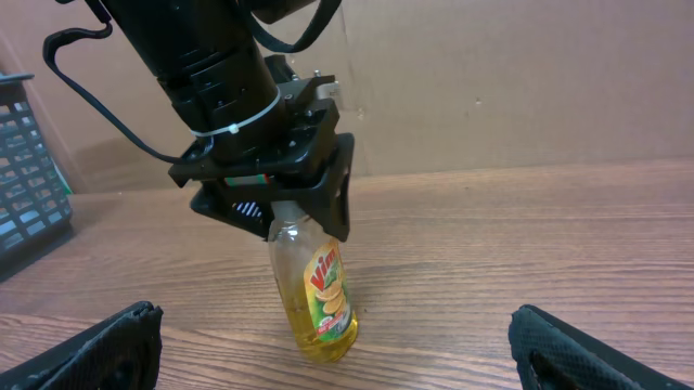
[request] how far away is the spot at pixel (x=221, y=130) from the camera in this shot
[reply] around 7.3 inches
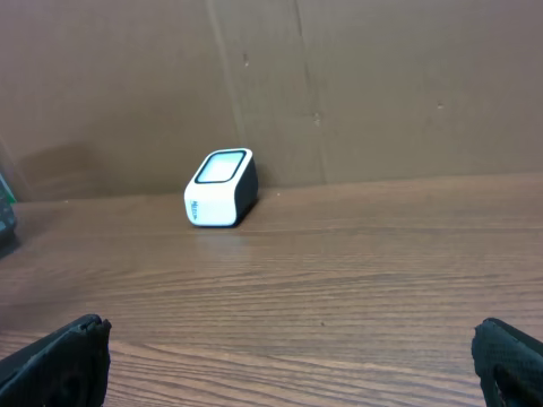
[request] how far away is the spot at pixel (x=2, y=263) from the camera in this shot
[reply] around 24.9 inches
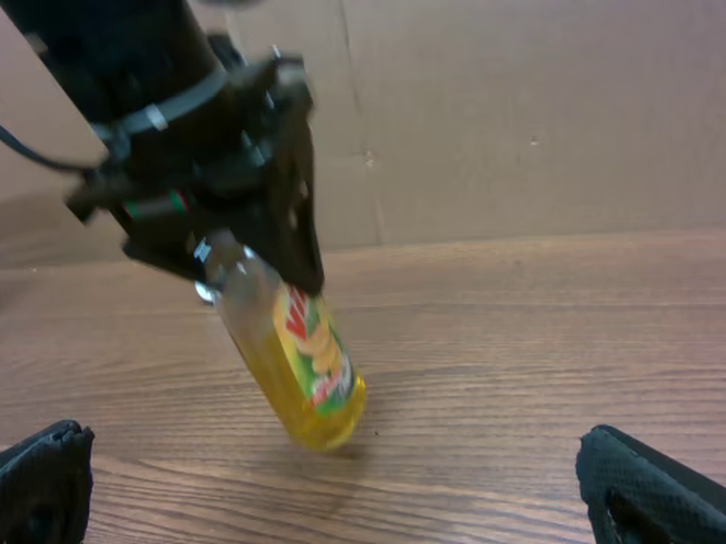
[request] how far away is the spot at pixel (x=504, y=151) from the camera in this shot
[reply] around 22.2 inches
